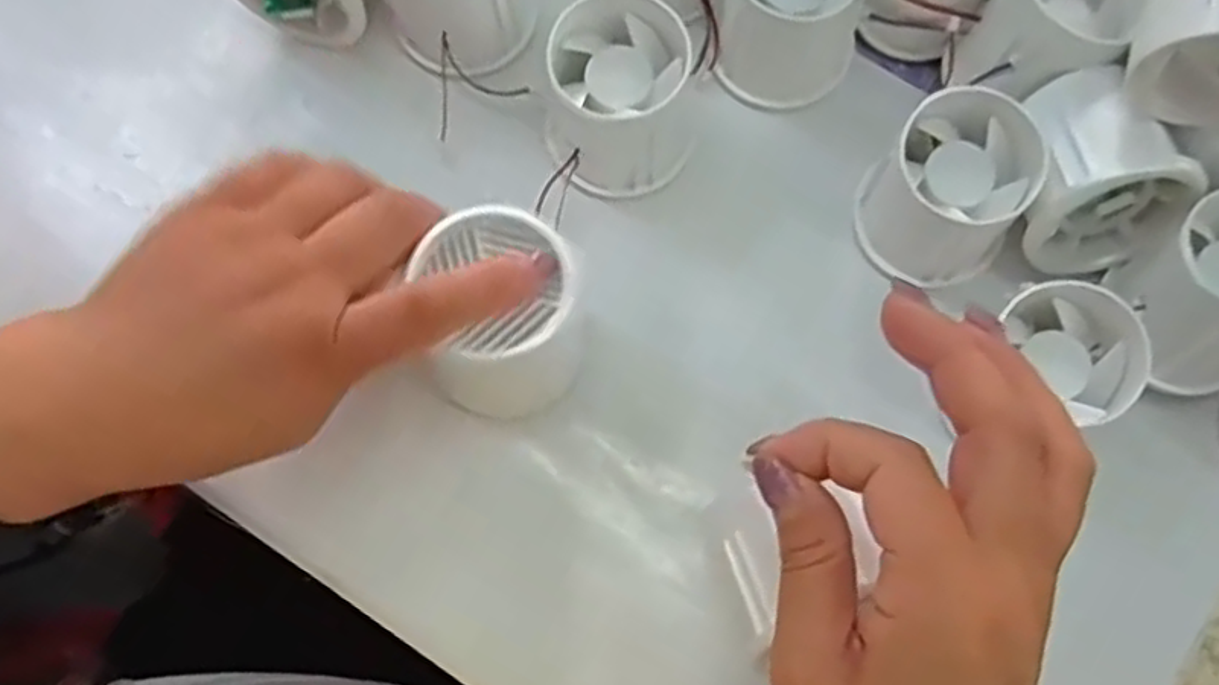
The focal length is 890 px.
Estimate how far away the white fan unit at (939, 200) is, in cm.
32.6
